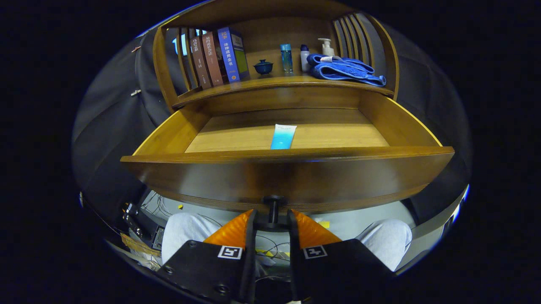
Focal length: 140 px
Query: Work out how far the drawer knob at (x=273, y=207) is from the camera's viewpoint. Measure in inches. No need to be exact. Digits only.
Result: 5
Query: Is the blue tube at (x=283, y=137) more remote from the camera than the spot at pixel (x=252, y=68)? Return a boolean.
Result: false
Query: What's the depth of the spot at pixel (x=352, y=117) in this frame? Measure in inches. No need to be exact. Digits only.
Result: 13
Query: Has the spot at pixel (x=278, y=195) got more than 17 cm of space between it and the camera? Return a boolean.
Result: false
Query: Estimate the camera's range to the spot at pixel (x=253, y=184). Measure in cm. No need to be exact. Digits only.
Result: 12
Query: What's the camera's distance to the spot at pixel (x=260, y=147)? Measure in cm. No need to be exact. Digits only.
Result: 28
